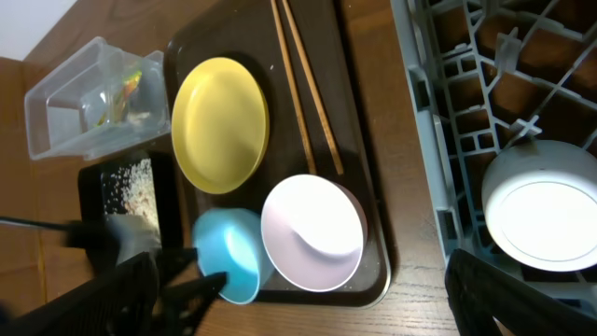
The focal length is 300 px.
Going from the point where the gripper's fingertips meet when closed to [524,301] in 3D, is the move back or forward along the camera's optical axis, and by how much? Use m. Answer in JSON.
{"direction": "back", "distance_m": 0.031}

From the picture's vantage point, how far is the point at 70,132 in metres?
0.633

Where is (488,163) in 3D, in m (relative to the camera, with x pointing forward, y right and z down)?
(0.251, 0.161, -0.002)

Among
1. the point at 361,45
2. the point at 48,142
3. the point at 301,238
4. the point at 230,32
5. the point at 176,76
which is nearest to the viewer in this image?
the point at 361,45

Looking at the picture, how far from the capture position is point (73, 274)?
28.84 inches

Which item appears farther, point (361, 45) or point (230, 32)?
point (230, 32)

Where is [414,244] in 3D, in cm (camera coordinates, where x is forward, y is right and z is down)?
(29.8, 11.7, 7.6)

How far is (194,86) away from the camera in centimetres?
44.5

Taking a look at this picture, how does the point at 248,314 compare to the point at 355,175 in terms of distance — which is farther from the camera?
the point at 248,314

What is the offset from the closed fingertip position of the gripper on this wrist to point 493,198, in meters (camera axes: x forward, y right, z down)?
(0.082, 0.117, -0.016)

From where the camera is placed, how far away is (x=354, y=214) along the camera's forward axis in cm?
27.9

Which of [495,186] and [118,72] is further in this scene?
[118,72]

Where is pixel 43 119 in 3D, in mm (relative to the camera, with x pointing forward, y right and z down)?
(596, -502, -93)

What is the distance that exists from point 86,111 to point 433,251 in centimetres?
71.7

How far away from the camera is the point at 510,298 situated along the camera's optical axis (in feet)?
0.222

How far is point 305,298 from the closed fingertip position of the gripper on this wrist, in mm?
298

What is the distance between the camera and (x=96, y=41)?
16.62 inches

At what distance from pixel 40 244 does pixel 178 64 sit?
746mm

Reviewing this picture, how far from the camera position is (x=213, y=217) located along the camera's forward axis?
0.397 m

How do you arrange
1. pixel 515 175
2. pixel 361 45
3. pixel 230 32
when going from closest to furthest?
1. pixel 515 175
2. pixel 361 45
3. pixel 230 32

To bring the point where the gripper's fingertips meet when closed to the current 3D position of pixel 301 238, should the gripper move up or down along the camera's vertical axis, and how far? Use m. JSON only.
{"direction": "down", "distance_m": 0.050}

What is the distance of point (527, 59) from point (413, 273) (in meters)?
0.211

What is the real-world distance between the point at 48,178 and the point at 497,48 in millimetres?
1003

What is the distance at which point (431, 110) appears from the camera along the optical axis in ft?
0.652

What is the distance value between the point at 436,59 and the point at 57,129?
2.313 ft

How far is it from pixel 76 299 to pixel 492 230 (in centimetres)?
19.9

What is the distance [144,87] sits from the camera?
474 mm
